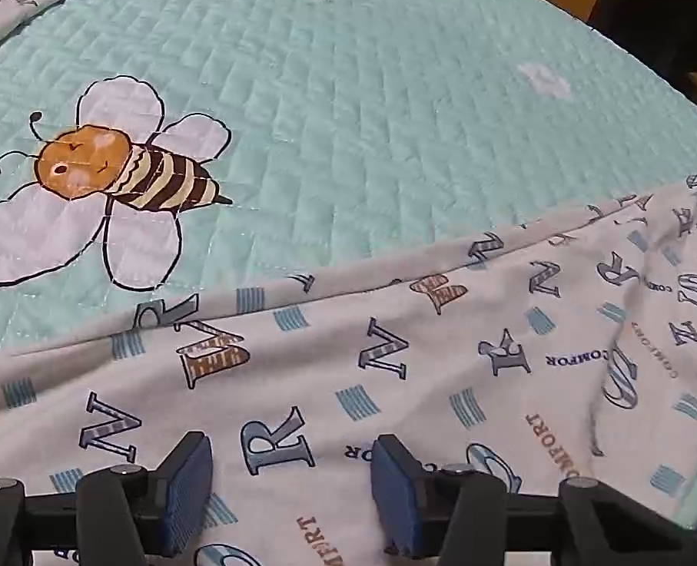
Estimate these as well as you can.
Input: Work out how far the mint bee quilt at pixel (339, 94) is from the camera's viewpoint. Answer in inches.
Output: About 12.4 inches.
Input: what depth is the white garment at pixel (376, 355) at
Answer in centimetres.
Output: That's 18.6 centimetres.
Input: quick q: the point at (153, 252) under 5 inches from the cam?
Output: No
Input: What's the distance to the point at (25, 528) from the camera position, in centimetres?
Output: Close to 8.2 centimetres.
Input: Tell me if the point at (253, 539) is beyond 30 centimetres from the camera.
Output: No
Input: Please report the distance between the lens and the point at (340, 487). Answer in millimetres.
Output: Roughly 154 millimetres.
